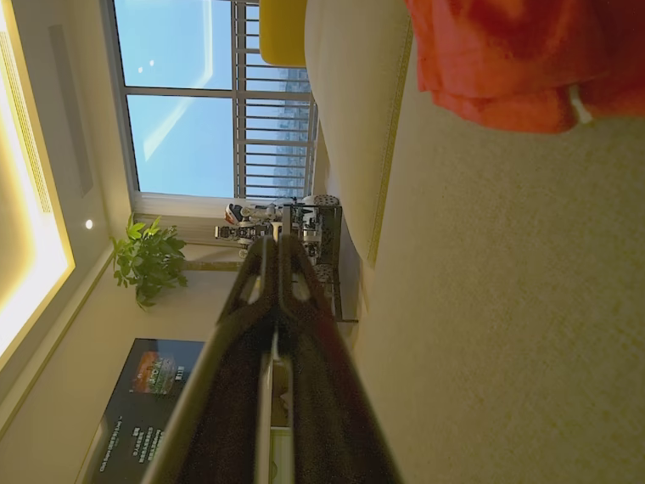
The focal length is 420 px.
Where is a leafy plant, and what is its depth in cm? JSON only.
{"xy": [148, 258], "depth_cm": 368.7}
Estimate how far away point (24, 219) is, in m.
3.345
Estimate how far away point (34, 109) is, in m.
3.120
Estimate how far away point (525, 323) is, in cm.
19.1
